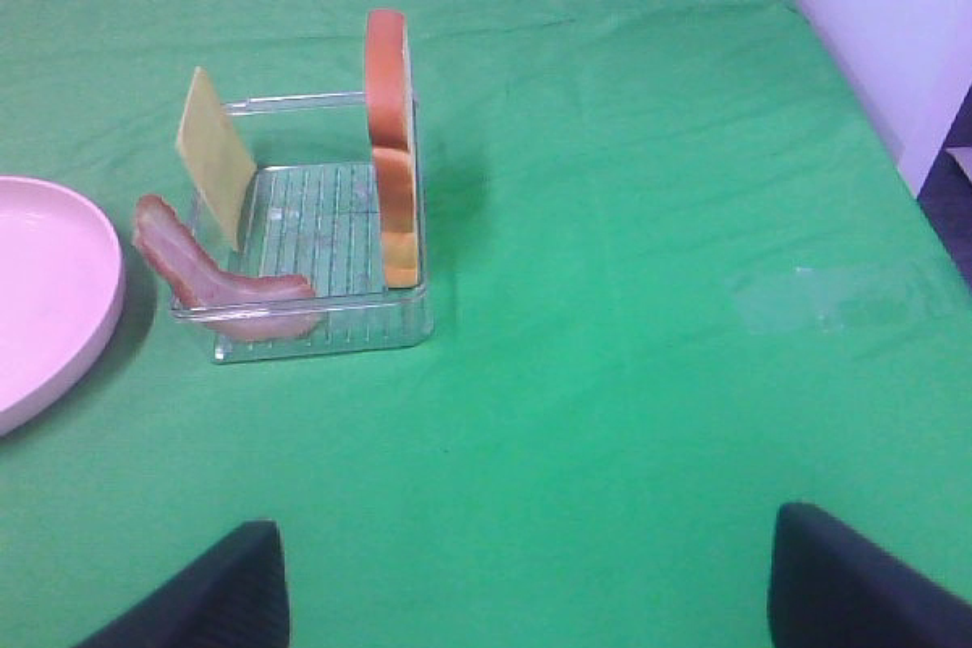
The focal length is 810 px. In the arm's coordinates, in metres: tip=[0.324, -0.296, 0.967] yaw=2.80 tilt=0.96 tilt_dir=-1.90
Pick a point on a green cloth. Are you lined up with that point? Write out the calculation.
Green cloth: at (705, 319)
Spot straight below the gripper: below the image
Gap right in the image ≈ 0.112 m
Gap up in the image ≈ 0.239 m
Image right, in the arm's axes = (cos(yaw), sin(yaw)) = (cos(2.80), sin(2.80)) = (-0.942, 0.335)
Image up, in the arm's axes = (-sin(yaw), cos(yaw)) = (-0.335, -0.942)
Move = gap right × image right + gap up × image up = 0.112 × (-0.942, 0.335) + 0.239 × (-0.335, -0.942) = (-0.186, -0.188) m
Goal = tip + move = (0.324, -0.296) + (-0.186, -0.188) = (0.138, -0.484) m
Distance to move = √((-0.186)² + (-0.188)²) = 0.264 m
Lined up (within 0.02 m)? 0.264 ≥ 0.02, so no
